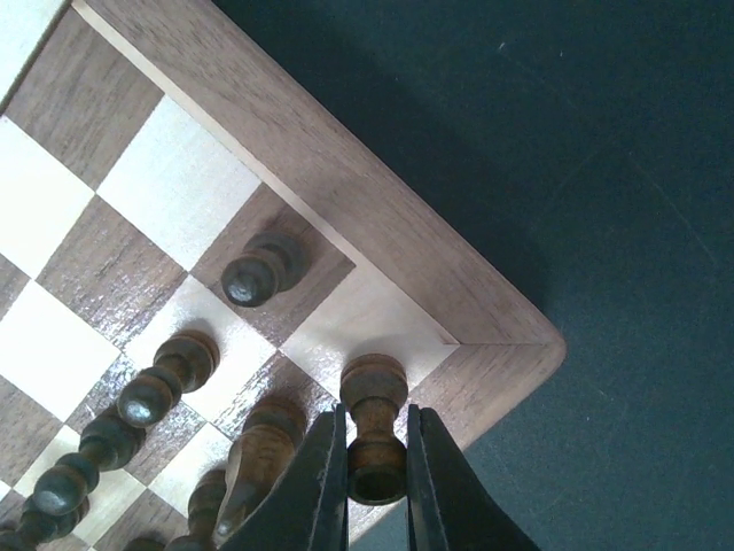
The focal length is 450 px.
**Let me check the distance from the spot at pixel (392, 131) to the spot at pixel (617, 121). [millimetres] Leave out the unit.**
61

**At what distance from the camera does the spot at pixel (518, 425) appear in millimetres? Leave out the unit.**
143

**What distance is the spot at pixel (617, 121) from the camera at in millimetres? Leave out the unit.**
120

